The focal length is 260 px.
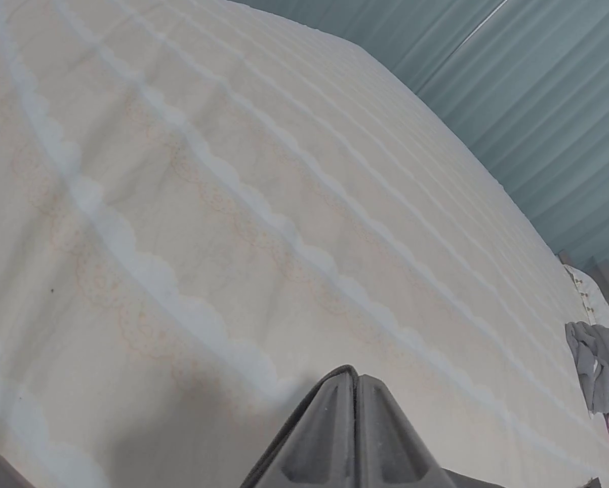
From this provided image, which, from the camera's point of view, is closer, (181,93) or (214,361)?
(214,361)

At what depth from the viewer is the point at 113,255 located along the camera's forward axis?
0.351 ft

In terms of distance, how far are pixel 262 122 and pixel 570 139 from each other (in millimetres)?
1592

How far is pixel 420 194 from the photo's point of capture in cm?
30.7

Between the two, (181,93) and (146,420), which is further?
(181,93)

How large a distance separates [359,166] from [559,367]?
1.472 ft

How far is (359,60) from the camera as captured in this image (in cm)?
71.6

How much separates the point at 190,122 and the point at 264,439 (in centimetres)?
19.5

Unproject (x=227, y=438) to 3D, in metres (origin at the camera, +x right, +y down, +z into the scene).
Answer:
(-0.033, 0.075, 0.088)

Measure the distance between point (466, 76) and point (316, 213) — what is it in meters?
1.420

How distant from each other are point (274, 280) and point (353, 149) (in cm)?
19.8

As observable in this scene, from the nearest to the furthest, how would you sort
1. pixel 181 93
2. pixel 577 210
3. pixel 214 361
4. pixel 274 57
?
pixel 214 361 → pixel 181 93 → pixel 274 57 → pixel 577 210

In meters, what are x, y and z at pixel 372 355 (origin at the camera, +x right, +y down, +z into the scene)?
(0.039, 0.066, 0.143)

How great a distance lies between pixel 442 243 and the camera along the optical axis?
265 millimetres

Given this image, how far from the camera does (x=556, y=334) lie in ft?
1.087

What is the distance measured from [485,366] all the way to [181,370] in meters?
0.235

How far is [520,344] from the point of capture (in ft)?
0.783

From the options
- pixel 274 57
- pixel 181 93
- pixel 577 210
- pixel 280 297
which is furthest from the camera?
pixel 577 210

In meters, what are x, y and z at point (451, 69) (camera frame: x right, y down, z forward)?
(0.710, -0.910, 1.045)

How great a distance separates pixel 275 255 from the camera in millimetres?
152

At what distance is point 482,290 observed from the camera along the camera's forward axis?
255 mm

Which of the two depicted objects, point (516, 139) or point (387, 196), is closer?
point (387, 196)

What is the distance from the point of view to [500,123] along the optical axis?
3.416 feet
